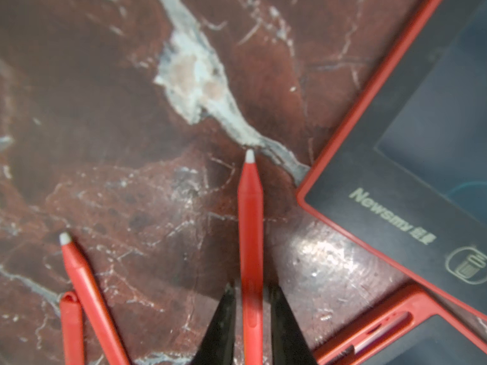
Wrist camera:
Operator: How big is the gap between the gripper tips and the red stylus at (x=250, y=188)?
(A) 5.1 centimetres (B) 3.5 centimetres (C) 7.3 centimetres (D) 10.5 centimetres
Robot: A
